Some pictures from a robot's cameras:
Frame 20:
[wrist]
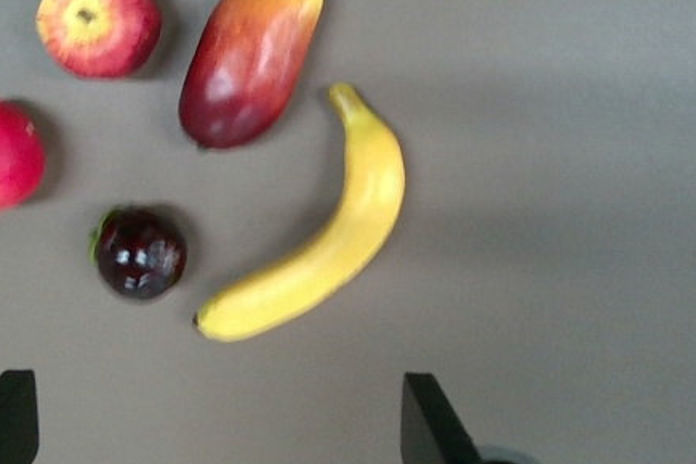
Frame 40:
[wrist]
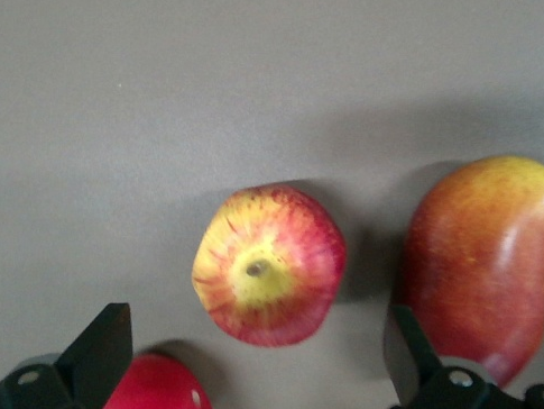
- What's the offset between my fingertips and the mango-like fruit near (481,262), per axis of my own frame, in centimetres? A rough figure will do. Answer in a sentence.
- The end effector reaches the mango-like fruit near (481,262) with its fingertips after moving 9 cm right, 2 cm up and 1 cm forward.
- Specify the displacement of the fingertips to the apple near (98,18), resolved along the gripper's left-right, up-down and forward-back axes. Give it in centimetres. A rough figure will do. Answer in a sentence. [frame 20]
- The hand-frame displacement from the fingertips to the apple near (98,18) is 8 cm left, 13 cm up and 20 cm forward.
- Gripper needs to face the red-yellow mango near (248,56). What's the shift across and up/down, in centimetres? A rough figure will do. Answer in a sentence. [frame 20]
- The planar move that aligns the end effector with the red-yellow mango near (248,56) is 0 cm right and 11 cm up.
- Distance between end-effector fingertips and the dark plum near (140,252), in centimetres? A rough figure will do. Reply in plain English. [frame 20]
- Straight-line range from the fingertips to the dark plum near (140,252): 23 cm.
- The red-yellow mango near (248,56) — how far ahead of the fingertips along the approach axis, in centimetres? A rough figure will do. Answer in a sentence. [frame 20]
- The approach depth from the fingertips to the red-yellow mango near (248,56) is about 20 cm.
